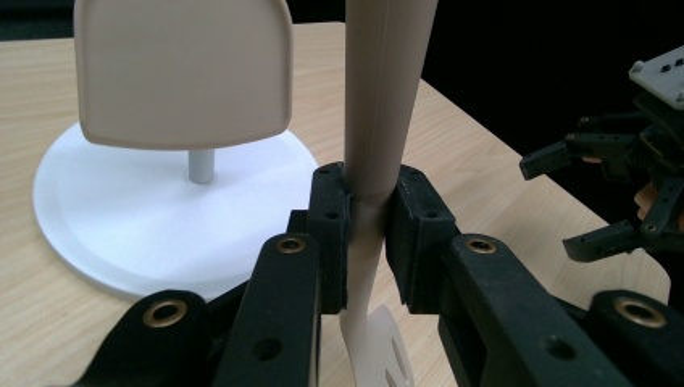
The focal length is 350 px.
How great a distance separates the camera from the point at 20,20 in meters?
1.33

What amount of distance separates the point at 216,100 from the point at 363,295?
12.1 centimetres

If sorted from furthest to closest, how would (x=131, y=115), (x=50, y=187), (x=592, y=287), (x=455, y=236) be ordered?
(x=592, y=287), (x=50, y=187), (x=131, y=115), (x=455, y=236)

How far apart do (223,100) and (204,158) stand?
0.09 m

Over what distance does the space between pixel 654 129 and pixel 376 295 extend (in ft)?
0.78

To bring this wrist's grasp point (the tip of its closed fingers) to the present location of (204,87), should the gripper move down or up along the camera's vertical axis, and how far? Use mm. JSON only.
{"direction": "up", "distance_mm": 60}

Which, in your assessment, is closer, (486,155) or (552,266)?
(552,266)

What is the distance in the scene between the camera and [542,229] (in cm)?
40.2

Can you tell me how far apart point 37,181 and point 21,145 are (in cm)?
5.1

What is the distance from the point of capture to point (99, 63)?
0.14 meters

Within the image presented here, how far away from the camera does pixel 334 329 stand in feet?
0.80

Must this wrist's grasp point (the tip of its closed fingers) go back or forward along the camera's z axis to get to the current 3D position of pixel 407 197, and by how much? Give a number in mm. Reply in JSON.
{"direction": "back", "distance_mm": 21}

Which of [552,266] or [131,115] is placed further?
[552,266]

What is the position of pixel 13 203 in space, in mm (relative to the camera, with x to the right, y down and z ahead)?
(-216, 7, 229)

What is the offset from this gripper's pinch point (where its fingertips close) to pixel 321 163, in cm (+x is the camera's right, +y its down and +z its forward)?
(-3.0, -3.8, 24.0)

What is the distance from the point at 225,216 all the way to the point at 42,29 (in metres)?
1.64

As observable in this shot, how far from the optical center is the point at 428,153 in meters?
0.43

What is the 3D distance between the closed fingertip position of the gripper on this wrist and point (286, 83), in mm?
112

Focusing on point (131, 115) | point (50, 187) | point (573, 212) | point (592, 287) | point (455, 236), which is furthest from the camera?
point (573, 212)

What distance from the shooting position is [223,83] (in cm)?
17.5

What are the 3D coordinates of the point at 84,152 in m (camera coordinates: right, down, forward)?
(-0.192, -0.031, 0.259)

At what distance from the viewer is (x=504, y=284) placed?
63 mm

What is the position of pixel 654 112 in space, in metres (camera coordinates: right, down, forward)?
(0.205, -0.054, 0.228)

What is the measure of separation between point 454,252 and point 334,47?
1.732 feet

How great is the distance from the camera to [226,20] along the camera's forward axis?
159mm

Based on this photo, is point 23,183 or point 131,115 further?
point 23,183

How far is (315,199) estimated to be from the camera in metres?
0.09
